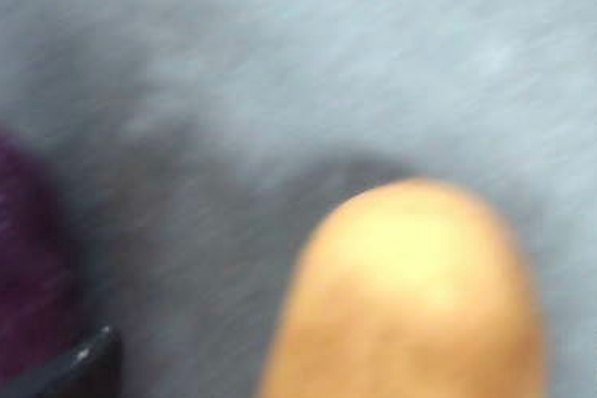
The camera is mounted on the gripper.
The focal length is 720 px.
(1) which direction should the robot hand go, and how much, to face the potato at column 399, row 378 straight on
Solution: 7 millimeters to the right, 10 millimeters down
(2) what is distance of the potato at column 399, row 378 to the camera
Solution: 141 millimeters
